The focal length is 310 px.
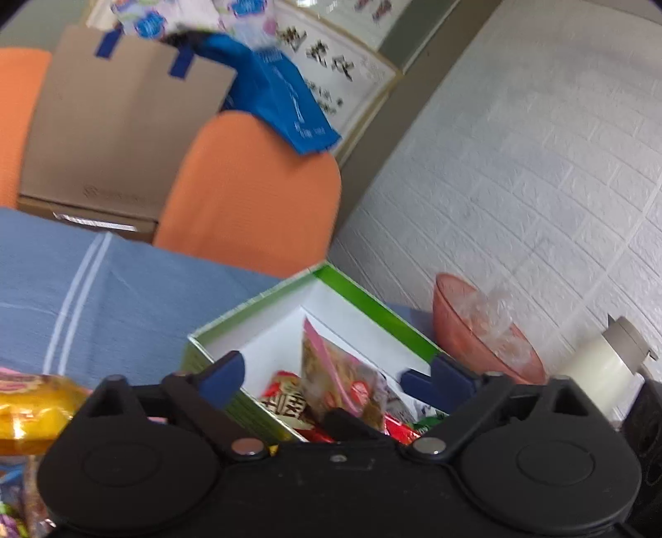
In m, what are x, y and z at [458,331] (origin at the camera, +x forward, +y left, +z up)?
(0.392, -0.160, -0.066)

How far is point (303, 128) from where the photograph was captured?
0.644 metres

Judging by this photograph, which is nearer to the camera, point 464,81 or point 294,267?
point 294,267

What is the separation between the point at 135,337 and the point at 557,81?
961 mm

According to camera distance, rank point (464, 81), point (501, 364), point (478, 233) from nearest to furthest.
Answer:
1. point (501, 364)
2. point (478, 233)
3. point (464, 81)

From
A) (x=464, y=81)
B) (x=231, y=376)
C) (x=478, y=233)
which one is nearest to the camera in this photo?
(x=231, y=376)

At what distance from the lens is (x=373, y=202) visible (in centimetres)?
100.2

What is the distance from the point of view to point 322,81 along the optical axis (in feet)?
2.454

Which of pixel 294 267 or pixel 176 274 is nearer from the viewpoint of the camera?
pixel 176 274

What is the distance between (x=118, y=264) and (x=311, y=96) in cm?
66.6

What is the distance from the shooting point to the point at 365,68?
0.749 m

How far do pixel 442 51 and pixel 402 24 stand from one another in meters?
0.171

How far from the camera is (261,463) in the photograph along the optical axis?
0.055 m

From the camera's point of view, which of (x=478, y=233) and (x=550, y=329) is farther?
(x=478, y=233)

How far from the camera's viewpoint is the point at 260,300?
0.238m

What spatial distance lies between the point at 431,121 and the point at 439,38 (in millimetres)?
308

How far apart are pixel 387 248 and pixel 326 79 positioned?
54.0cm

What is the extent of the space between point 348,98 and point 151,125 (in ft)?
1.907

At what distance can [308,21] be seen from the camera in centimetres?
61.0

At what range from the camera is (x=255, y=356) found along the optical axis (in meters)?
0.270

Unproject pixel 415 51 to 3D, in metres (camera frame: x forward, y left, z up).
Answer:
(0.747, -0.235, 0.729)

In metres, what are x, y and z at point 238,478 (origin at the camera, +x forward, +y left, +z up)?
(0.050, 0.021, -0.039)

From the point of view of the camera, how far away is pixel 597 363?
326 millimetres
